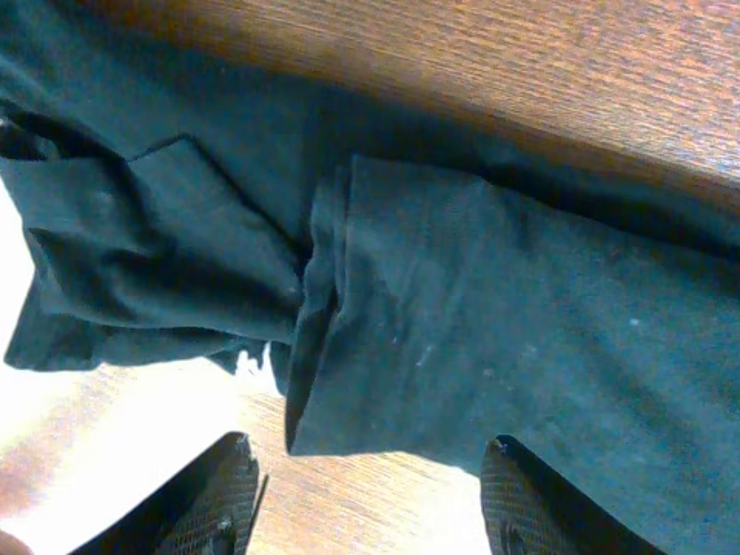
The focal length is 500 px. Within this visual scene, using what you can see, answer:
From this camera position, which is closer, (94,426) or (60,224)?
(60,224)

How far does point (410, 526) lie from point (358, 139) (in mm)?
182

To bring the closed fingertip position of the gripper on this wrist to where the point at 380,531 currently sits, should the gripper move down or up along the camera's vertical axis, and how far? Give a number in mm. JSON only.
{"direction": "down", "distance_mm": 91}

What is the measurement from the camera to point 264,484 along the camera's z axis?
0.26 m

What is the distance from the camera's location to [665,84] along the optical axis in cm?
14.4

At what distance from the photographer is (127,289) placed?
19.6 cm

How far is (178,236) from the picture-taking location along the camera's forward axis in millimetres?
195

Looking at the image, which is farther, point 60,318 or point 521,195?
point 60,318

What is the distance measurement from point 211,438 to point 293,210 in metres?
0.14

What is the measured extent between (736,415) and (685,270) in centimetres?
4.8

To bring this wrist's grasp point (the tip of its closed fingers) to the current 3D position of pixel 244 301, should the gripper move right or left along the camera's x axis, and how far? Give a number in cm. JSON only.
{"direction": "left", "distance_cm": 4.7}

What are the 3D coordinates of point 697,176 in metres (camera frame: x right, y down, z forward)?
(0.099, -0.031, 0.151)

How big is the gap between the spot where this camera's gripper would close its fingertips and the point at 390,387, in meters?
0.08

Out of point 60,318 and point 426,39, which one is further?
point 60,318

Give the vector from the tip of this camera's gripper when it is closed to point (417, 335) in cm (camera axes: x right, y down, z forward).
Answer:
(1.7, -1.5, 7.4)

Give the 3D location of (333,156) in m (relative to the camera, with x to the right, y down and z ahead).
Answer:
(-0.012, -0.041, 0.168)

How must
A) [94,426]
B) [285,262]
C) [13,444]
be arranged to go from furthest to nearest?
[13,444]
[94,426]
[285,262]

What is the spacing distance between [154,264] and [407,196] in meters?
0.11

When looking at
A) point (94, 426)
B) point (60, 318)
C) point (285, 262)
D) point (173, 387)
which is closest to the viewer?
point (285, 262)

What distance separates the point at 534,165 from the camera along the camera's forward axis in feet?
0.53

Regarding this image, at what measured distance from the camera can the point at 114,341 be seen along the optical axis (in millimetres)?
215

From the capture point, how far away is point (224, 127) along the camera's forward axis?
0.550 ft

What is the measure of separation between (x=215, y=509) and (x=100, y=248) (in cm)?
15.5

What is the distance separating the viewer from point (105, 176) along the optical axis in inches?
7.24

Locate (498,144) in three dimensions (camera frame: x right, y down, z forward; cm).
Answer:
(4.2, -4.3, 16.3)

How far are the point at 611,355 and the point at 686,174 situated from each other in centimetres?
6.0

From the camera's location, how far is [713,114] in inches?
5.67
